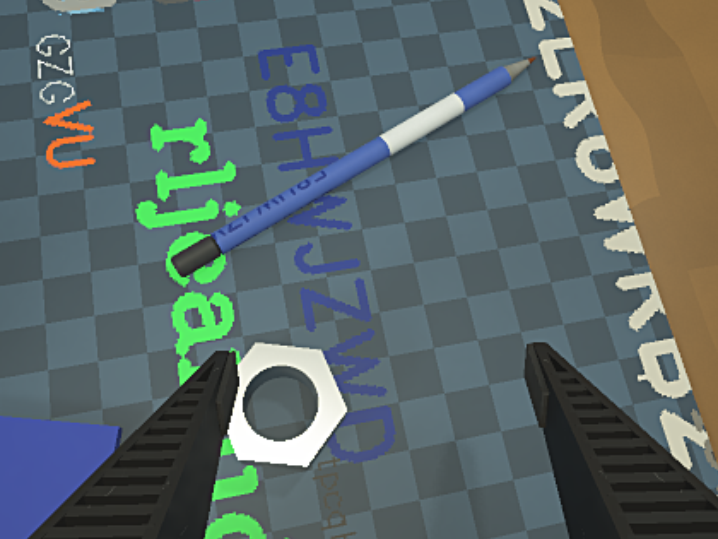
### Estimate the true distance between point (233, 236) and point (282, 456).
0.070 metres

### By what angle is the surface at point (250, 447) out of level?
0 degrees

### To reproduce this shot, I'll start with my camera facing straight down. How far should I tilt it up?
20 degrees

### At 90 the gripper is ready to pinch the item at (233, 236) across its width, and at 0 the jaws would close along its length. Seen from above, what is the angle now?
34 degrees

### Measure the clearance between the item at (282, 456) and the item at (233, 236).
0.033 metres

